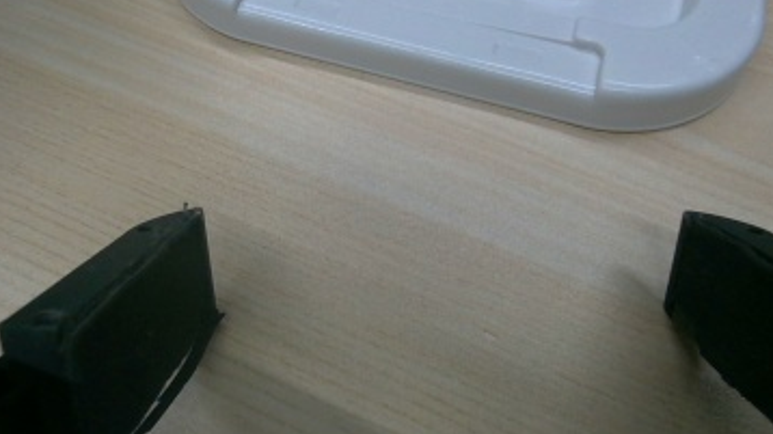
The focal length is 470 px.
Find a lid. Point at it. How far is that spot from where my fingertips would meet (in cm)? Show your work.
Where the fingertips would meet: at (433, 221), depth ≈ 11.2 cm
Lid: at (480, 22), depth ≈ 12.2 cm
Ahead = object depth − fingertip depth = 12.2 − 11.2 = 1.0 cm
Right of the fingertips ≈ 1.3 cm
Down from the fingertips ≈ -5.1 cm
Distance = √(ahead² + right² + down²) = √(1.0² + 1.3² + (-5.1)²) = 5.4 cm
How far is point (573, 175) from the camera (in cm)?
11.1
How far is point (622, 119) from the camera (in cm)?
11.2
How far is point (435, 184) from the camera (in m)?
0.110
